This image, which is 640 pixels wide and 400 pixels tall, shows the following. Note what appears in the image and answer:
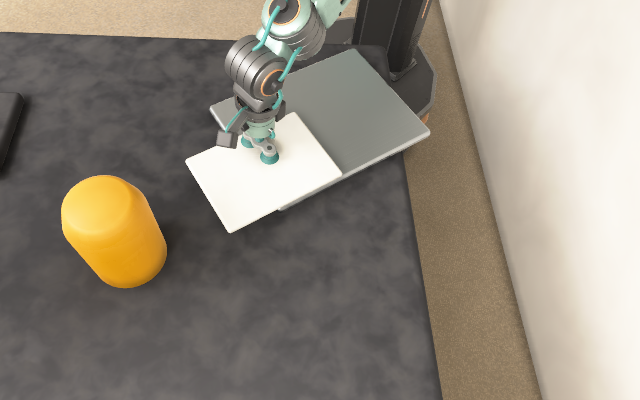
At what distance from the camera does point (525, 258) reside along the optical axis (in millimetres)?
1507

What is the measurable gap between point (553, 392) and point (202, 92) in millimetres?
1249

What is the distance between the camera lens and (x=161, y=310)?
27.79 inches

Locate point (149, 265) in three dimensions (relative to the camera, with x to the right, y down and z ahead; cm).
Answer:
(-24.9, 9.6, 69.5)

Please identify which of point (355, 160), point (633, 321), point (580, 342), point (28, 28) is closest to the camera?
point (355, 160)

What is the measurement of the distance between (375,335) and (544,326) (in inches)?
35.90

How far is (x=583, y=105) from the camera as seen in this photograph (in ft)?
4.030

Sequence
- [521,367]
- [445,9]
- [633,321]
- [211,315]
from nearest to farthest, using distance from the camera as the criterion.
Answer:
1. [211,315]
2. [633,321]
3. [521,367]
4. [445,9]

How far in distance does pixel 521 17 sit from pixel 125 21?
1578mm

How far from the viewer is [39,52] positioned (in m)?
0.935

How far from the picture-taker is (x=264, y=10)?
0.628m

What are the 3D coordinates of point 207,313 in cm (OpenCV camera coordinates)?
(-16.8, 17.0, 71.0)

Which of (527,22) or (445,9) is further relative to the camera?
(445,9)

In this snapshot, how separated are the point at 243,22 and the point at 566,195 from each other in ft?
4.934

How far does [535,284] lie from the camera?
144.9 cm

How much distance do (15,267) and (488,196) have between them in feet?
4.928

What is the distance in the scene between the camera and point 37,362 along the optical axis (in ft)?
2.150

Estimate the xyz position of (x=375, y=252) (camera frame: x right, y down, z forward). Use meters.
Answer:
(0.092, 0.087, 0.784)

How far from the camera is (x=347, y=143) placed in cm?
86.9

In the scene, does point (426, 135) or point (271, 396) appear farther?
point (426, 135)

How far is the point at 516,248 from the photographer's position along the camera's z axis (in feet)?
5.126

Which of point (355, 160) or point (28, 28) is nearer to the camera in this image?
point (355, 160)

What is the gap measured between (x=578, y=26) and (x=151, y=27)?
1.630 m
